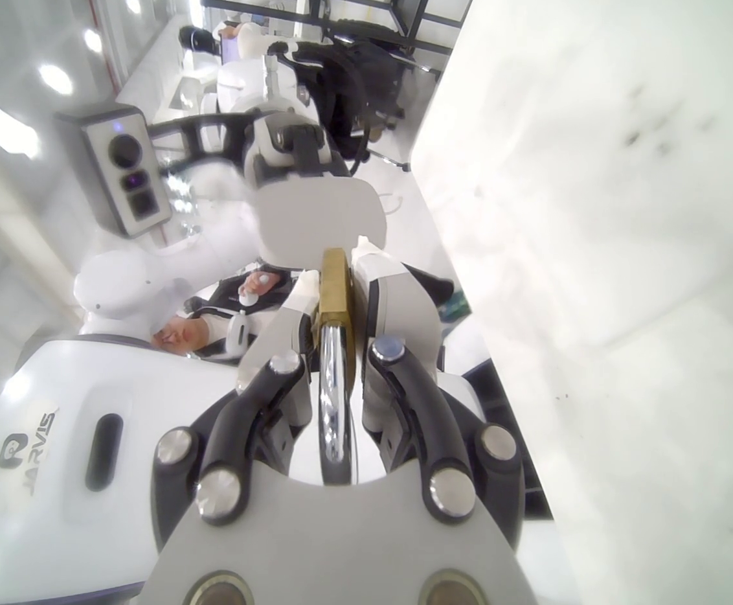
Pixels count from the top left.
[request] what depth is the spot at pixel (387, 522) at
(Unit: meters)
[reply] 0.057 meters.
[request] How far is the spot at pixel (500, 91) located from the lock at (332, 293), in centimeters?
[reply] 37.4 centimeters.
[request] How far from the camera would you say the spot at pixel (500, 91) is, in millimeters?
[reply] 337 millimeters.
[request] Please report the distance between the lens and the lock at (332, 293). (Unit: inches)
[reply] 3.6 inches.
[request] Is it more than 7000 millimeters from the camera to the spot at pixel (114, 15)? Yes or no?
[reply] No.
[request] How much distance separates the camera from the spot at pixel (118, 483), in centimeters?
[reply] 27.6 centimeters.
